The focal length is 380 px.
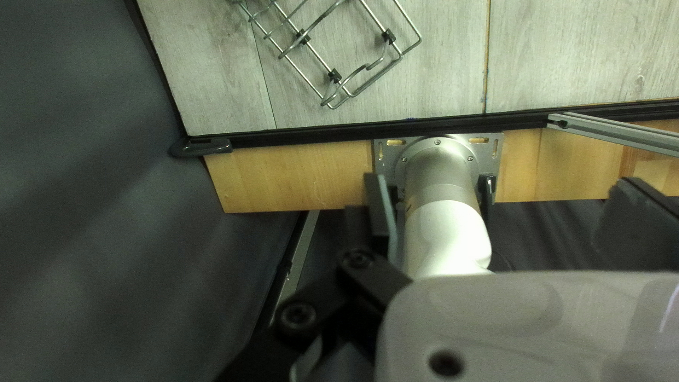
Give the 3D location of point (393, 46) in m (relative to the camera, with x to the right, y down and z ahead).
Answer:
(0.076, -0.192, 0.506)

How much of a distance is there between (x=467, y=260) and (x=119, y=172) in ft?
1.44

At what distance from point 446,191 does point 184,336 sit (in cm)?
42.1

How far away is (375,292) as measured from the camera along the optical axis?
0.10 m

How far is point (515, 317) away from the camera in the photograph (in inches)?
2.86

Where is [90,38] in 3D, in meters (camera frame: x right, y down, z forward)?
(-0.314, -0.195, 0.486)

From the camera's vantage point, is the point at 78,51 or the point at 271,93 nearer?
the point at 78,51

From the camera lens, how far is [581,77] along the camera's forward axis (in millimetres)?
493

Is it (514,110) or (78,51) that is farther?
(514,110)

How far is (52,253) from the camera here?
0.40m

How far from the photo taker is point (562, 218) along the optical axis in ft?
3.38

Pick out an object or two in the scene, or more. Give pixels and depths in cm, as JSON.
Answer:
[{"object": "rack", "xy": [336, 74], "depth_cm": 53.6}]

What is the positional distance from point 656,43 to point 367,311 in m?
0.56

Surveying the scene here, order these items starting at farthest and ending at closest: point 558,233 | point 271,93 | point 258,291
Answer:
1. point 558,233
2. point 258,291
3. point 271,93

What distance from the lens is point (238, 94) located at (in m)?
0.58

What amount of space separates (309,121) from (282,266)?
38.9cm

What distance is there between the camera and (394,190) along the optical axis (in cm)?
61.6

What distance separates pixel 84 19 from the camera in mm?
483
